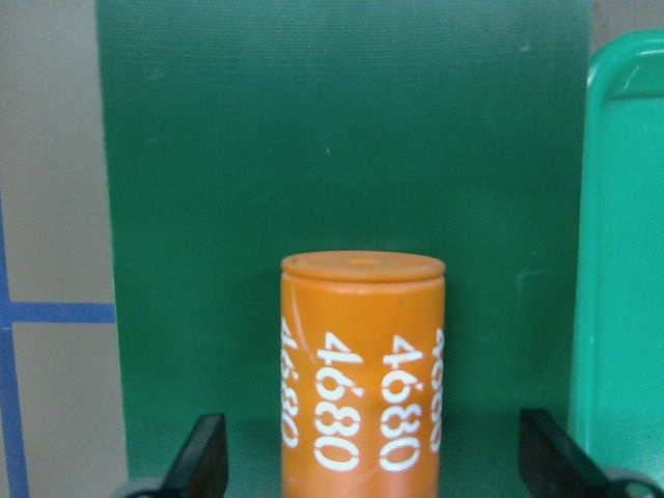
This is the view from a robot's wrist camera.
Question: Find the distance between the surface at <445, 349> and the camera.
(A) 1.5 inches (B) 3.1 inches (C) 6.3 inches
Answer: C

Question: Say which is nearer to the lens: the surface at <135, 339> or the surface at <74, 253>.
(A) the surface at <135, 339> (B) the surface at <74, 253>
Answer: A

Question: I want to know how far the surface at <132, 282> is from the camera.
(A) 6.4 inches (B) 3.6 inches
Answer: A

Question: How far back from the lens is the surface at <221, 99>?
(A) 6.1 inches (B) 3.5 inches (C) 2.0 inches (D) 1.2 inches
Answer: A

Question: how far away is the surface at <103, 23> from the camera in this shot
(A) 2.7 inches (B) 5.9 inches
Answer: B

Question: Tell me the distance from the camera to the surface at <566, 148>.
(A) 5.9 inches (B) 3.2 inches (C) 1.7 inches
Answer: A

